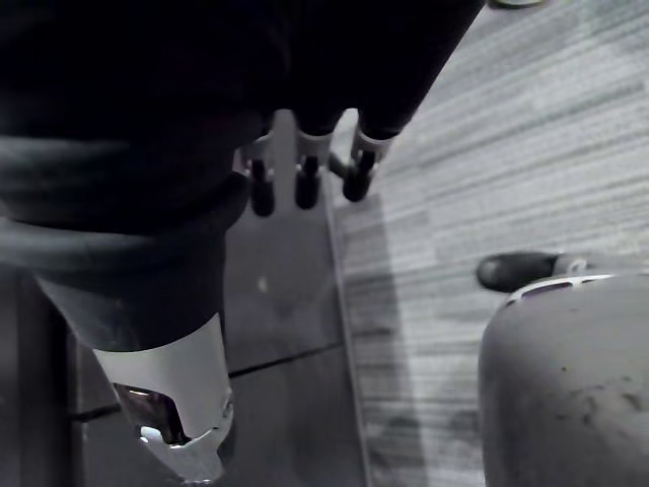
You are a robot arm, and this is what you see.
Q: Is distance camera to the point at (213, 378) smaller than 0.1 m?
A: Yes.
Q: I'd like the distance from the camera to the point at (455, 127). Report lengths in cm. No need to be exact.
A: About 58 cm.
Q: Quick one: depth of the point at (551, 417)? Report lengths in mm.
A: About 76 mm.
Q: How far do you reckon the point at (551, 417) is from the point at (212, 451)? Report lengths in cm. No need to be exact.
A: About 9 cm.
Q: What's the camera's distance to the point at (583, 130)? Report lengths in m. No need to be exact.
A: About 0.48 m.
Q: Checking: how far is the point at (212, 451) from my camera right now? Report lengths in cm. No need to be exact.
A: About 8 cm.
